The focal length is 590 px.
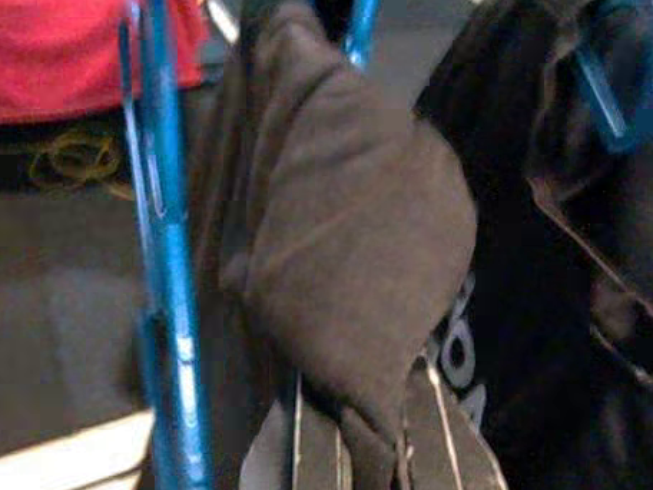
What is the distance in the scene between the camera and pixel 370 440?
73 mm

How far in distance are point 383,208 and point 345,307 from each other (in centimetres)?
1.7

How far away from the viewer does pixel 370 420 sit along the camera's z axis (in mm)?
73

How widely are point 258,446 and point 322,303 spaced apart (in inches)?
0.82

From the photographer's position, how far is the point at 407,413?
0.074 meters

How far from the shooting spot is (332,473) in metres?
0.069

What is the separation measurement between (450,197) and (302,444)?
0.043 metres

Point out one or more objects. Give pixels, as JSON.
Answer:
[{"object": "blue hanger", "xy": [166, 297]}]

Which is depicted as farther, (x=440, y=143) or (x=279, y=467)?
(x=440, y=143)

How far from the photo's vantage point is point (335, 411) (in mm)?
75

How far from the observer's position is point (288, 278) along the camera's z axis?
8.4 cm

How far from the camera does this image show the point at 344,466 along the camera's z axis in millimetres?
70

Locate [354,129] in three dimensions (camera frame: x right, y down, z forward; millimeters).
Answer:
(5, -18, 93)

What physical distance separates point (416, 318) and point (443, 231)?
1.5cm

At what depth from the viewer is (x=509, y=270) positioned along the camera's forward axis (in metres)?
0.175

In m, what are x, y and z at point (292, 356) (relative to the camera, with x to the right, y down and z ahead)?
(-0.004, 0.015, 0.079)
